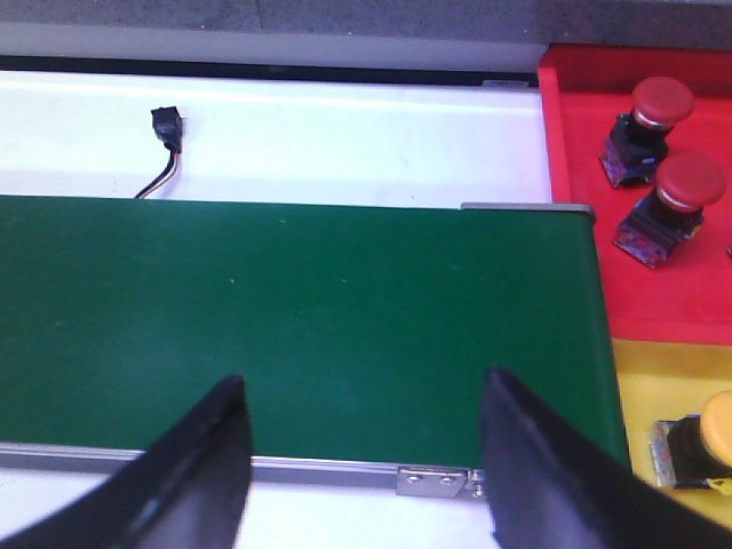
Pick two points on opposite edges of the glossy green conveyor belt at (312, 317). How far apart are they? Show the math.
True span ≈ 14.4 cm
Edge pixels: (309, 457), (316, 205)
Apparent span = √((316 − 309)² + (457 − 205)²) = 252 px
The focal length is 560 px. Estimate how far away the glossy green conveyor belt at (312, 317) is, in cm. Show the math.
Distance = focal length × true span ÷ apparent span = 560 × 14.4 ÷ 252 = 32.0 cm
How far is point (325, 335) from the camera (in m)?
0.300
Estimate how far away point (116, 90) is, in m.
0.489
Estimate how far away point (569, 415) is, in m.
0.276
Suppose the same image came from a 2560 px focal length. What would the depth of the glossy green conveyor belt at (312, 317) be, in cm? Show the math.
Distance = focal length × true span ÷ apparent span = 2560 × 14.4 ÷ 252 = 146.3 cm
